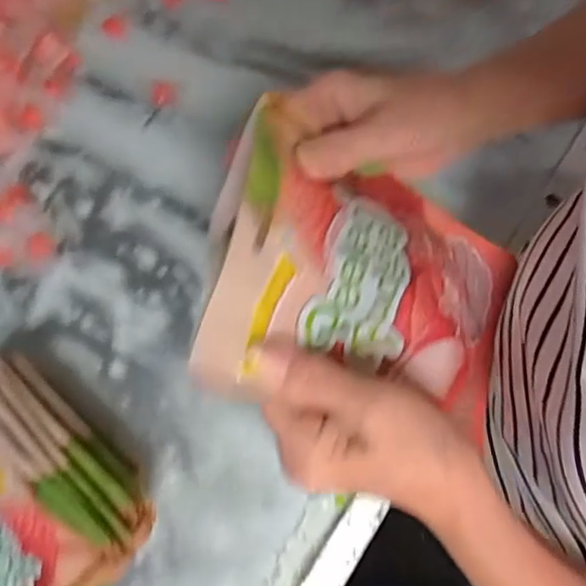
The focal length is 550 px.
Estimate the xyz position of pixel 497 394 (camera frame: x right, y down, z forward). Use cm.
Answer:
(13.1, 6.5, 35.0)

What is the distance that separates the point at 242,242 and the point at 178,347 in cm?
23.5

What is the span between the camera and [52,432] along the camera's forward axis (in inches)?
14.32

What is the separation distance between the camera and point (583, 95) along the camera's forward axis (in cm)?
33.4

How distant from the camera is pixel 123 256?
1.573 feet

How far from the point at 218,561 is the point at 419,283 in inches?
10.73

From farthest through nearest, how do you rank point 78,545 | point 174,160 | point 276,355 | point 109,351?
point 174,160 > point 109,351 > point 78,545 > point 276,355

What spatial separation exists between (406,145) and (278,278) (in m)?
0.101

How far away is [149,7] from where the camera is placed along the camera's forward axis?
1.831ft

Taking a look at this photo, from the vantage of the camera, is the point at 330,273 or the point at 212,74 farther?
the point at 212,74

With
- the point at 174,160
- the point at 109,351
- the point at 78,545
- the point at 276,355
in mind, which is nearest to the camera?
the point at 276,355

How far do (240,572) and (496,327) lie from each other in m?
0.261

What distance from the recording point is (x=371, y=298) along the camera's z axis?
0.896 ft

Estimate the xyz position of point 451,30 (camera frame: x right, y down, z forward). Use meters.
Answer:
(0.158, -0.262, 0.543)

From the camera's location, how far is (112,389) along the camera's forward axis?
1.452 feet

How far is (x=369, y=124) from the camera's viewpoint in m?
0.279

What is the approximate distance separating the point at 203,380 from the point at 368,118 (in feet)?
0.517

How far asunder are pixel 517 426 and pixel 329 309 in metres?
0.151

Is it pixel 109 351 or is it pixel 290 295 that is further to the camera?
pixel 109 351

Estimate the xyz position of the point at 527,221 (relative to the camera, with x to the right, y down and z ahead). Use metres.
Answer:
(0.208, -0.064, 0.486)

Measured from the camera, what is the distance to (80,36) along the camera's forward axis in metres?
0.532

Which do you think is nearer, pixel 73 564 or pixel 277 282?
pixel 277 282

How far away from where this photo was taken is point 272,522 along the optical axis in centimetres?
41.9
